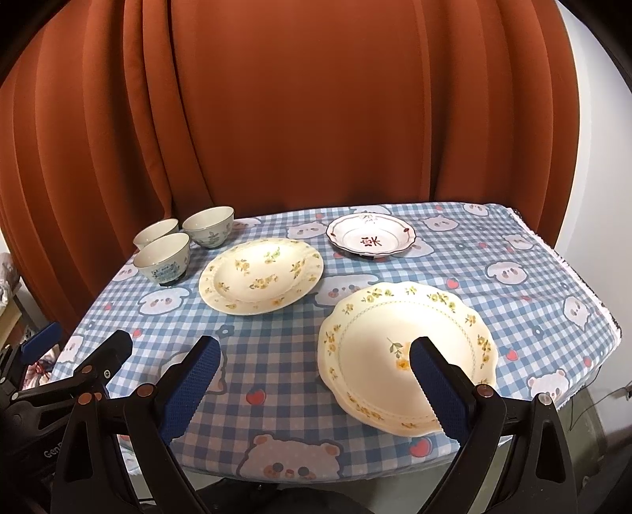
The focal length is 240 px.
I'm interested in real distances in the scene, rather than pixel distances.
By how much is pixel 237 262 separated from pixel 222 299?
4.72 inches

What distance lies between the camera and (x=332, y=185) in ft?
2.024

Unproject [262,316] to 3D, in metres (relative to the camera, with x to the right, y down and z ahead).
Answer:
(-0.076, 0.067, 0.349)

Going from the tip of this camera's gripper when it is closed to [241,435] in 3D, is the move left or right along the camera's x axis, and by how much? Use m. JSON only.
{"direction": "left", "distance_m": 0.078}

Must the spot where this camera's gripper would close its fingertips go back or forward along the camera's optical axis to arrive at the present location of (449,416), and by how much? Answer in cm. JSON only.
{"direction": "back", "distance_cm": 6.3}

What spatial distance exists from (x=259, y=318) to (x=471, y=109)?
28.78 inches

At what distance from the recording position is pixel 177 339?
1.035 feet

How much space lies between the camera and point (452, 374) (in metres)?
0.075

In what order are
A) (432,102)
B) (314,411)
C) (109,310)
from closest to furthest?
(314,411)
(109,310)
(432,102)

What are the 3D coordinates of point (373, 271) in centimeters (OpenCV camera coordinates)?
(10.3, 0.1, 41.5)

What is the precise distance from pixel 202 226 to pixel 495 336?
0.633 metres

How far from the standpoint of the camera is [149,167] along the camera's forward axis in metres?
0.477

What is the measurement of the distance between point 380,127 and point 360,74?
0.484 ft

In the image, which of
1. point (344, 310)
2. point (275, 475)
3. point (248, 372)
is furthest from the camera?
point (344, 310)

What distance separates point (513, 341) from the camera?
0.256 m

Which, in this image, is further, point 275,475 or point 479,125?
point 479,125

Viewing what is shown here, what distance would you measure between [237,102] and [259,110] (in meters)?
0.059

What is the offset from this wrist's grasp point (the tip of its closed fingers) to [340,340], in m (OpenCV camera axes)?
(0.030, 0.046, 0.152)

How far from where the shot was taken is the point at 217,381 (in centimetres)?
26.2

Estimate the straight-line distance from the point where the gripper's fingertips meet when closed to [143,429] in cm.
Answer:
9.8

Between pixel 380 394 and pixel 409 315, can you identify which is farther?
pixel 409 315

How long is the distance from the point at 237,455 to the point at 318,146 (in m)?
0.619

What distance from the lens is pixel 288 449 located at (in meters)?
0.194

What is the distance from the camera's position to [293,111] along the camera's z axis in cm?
48.4

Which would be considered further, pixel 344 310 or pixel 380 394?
pixel 344 310

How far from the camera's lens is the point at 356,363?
10.42 inches

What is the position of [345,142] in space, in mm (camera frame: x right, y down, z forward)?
(78, -318, 542)
